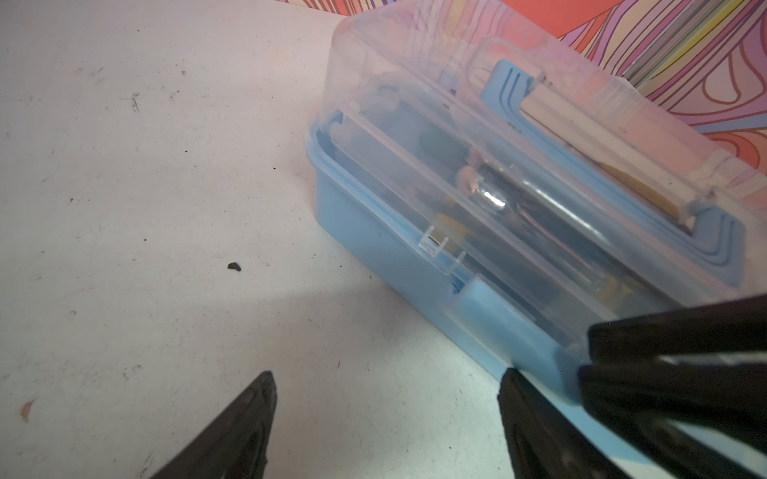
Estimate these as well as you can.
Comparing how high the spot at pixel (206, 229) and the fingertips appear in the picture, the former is higher.
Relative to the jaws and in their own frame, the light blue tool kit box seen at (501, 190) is 1.9 in right, 2.1 in up and 1.8 in forward.
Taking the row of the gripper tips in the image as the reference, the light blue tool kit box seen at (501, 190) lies above it.
